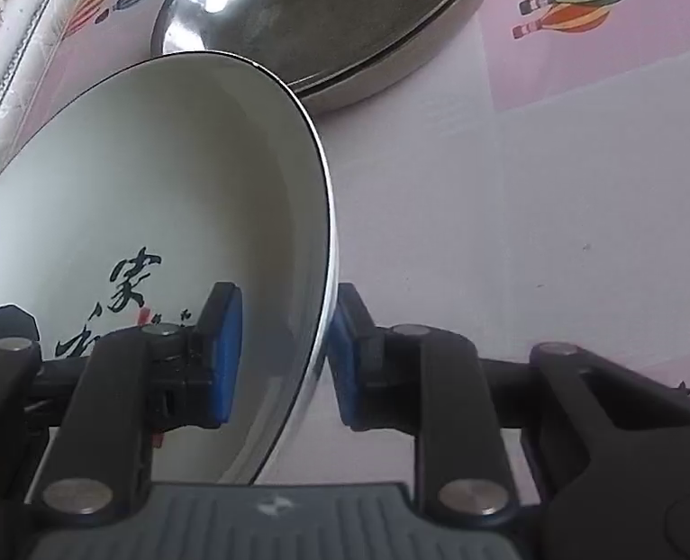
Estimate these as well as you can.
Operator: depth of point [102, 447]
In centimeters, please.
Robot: 6.8 centimeters
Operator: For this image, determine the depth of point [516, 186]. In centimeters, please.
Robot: 21.2 centimeters
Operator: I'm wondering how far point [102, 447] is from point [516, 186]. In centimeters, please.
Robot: 17.3 centimeters
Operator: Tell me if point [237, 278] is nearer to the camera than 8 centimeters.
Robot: no
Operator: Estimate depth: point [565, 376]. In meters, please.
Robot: 0.086 meters
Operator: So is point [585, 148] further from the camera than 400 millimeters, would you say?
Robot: no
